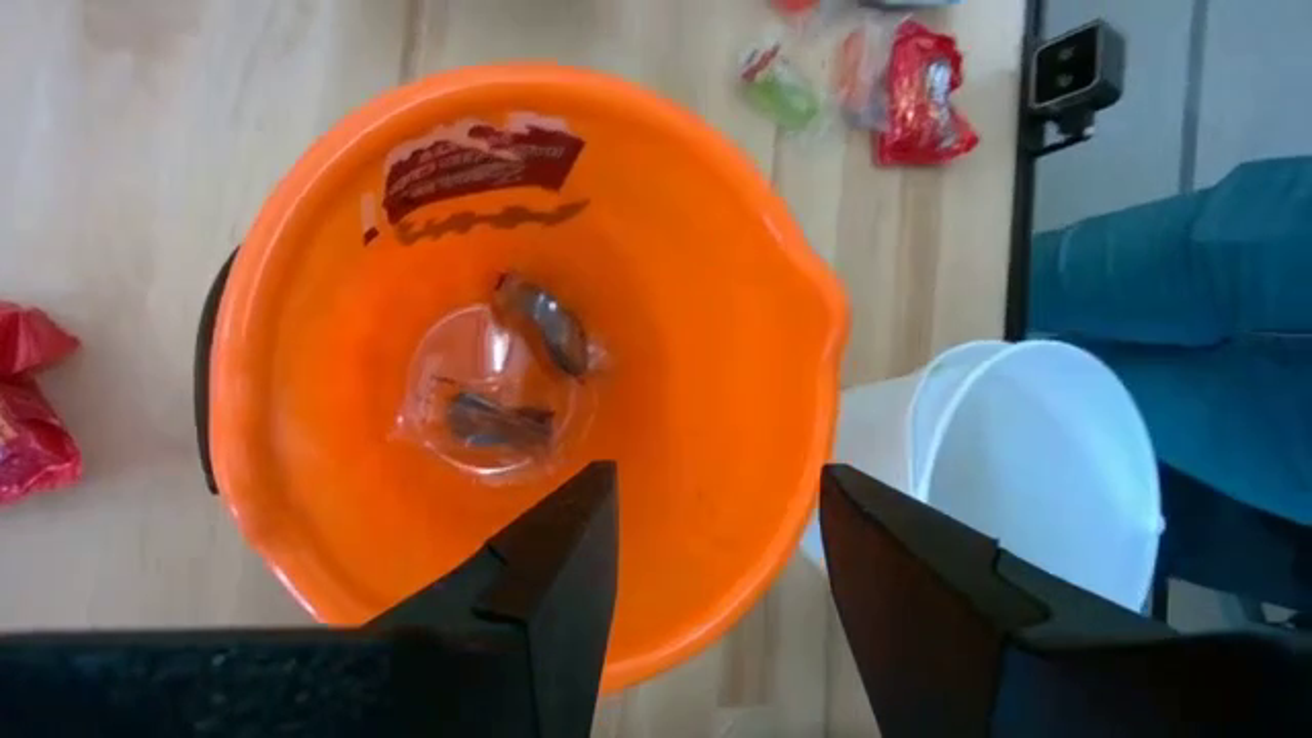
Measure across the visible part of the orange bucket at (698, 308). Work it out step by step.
Real size: about 16.6 cm
Opposite edges: (224, 291), (832, 436)
Size in the image = sqrt((832 - 224)^2 + (436 - 291)^2) = 625 px
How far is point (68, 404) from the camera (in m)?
0.236
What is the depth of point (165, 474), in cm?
24.7
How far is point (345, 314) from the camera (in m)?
0.216
